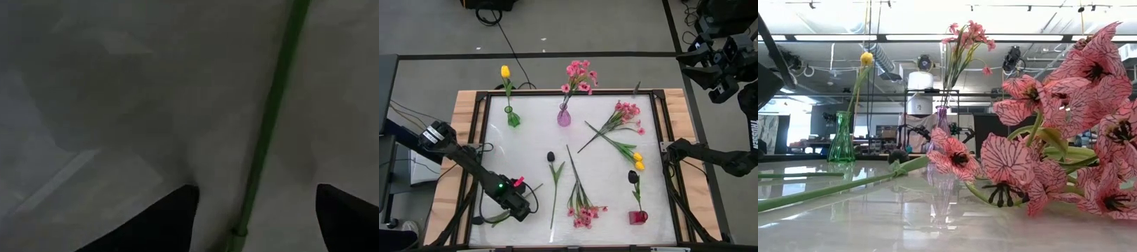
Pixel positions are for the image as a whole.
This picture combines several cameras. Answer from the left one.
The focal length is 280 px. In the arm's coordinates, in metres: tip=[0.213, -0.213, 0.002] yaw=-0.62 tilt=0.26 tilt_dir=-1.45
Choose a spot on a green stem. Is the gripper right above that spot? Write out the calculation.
Green stem: at (267, 137)
Spot straight below the gripper: (250, 181)
Error right in the image ≈ 0.007 m
Error up in the image ≈ 0.021 m
Image right, in the arm's axes = (cos(yaw), sin(yaw)) = (cos(-0.62), sin(-0.62)) = (0.814, -0.581)
Image up, in the arm's axes = (-sin(yaw), cos(yaw)) = (0.581, 0.814)
Move = error right × image right + error up × image up = 0.007 × (0.814, -0.581) + 0.021 × (0.581, 0.814) = (0.018, 0.013) m
New position = tip + move = (0.213, -0.213) + (0.018, 0.013) = (0.231, -0.200) m
Length of the move = √(0.018² + 0.013²) = 0.022 m
Lined up (within 0.02 m)? 0.022 ≥ 0.02, so no
